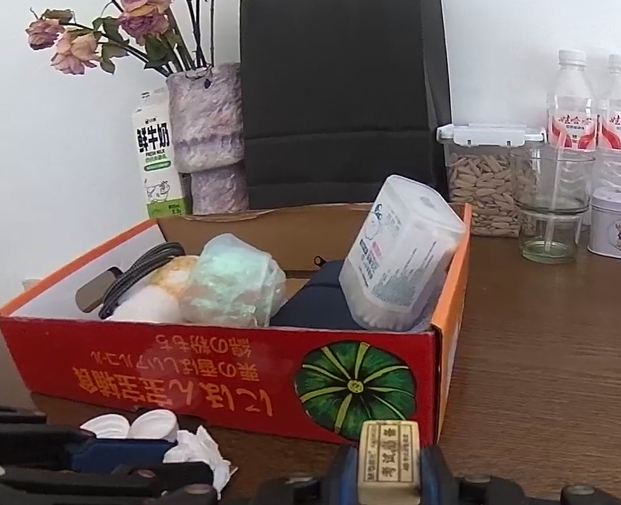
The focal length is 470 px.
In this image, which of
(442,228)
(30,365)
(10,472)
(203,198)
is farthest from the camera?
(203,198)

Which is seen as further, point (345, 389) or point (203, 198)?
point (203, 198)

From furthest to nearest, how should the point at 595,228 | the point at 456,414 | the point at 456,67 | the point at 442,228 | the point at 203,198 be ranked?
the point at 203,198 → the point at 456,67 → the point at 595,228 → the point at 442,228 → the point at 456,414

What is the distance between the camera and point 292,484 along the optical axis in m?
0.091

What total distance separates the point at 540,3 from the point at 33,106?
108.7 cm

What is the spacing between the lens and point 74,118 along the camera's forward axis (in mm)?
936

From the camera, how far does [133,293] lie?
0.341 m

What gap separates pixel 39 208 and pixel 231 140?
75.4 centimetres

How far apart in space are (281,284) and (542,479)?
182 mm

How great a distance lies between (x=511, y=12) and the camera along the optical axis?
1.690 ft

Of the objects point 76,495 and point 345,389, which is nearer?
point 76,495

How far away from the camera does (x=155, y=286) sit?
0.341m

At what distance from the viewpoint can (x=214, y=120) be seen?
634 mm

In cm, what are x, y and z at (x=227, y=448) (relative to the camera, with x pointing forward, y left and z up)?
(24.1, 4.8, -10.4)

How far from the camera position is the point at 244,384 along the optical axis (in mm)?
235

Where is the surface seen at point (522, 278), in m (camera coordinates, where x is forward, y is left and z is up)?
(0.404, -0.193, -0.020)

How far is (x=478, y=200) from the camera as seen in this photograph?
0.512 m

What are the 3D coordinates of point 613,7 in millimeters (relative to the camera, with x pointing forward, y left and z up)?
(448, -350, 333)

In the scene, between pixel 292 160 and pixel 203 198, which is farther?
pixel 203 198

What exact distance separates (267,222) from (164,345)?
23.1cm

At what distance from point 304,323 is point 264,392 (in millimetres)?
71

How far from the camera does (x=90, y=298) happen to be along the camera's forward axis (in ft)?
1.312

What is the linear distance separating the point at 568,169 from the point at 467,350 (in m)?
0.265
